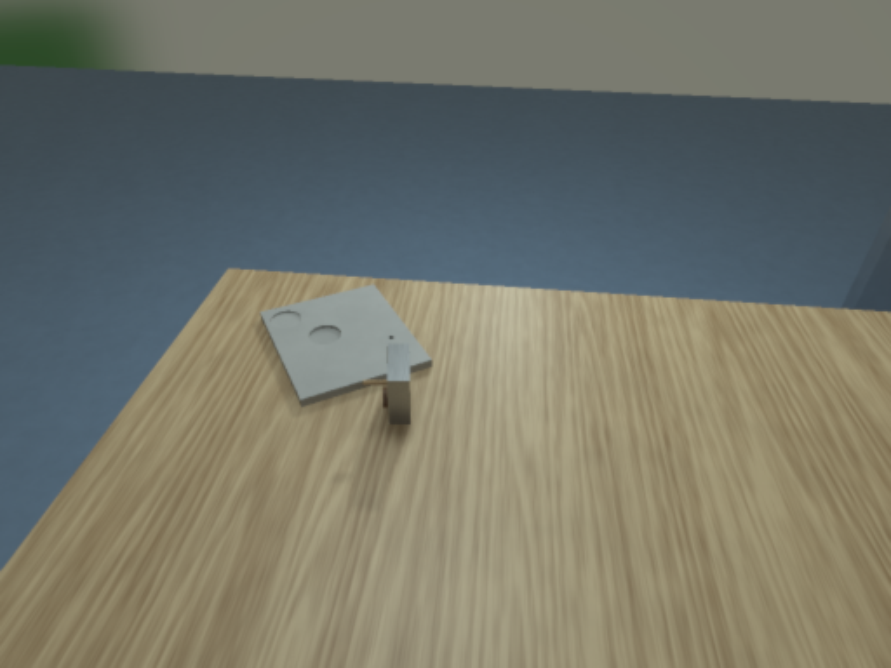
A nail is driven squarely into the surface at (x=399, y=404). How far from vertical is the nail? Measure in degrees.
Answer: around 90°
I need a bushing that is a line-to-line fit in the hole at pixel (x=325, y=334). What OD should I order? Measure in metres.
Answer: around 0.04m
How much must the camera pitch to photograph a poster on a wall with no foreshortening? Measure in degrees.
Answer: around 37°
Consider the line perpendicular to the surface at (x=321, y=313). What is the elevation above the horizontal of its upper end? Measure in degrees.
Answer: around 90°
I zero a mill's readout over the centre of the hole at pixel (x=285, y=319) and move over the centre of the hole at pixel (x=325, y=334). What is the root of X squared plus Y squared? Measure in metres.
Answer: around 0.07m
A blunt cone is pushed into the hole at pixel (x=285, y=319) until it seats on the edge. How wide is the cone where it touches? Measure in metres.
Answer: around 0.04m
